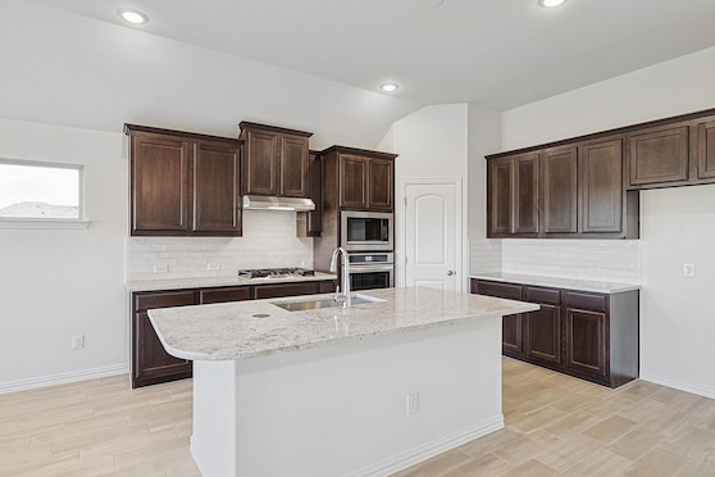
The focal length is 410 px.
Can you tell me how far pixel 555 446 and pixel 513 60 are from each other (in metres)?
3.21

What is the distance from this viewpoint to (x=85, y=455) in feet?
8.68

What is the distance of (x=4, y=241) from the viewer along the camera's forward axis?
372 centimetres

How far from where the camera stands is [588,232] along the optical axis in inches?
162

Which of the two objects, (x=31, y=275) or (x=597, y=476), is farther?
(x=31, y=275)

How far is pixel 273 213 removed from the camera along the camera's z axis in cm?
504

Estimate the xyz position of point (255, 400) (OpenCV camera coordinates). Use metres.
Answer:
(-0.49, 0.78, 1.97)

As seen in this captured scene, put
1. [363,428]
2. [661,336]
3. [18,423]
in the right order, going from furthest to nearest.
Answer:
[661,336], [18,423], [363,428]

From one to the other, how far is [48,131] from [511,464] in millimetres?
4754

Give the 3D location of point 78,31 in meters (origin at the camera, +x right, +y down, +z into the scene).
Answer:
(-2.15, -1.59, 3.14)

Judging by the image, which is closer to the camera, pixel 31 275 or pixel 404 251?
pixel 31 275

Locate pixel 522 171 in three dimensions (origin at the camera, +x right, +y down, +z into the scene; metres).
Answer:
(1.94, -0.79, 4.78)

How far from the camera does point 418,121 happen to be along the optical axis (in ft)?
17.1

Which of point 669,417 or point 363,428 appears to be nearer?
point 363,428

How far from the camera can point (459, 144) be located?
5.02 meters

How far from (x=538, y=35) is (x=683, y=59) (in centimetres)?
156

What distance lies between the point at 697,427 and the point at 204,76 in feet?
16.3

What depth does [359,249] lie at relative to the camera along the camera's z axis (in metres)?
4.89

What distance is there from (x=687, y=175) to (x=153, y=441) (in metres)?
4.60

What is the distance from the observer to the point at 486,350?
292 centimetres

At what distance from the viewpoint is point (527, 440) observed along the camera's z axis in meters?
2.79

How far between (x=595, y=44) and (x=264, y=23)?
2.72 meters

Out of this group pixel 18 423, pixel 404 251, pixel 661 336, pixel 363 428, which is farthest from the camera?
pixel 404 251
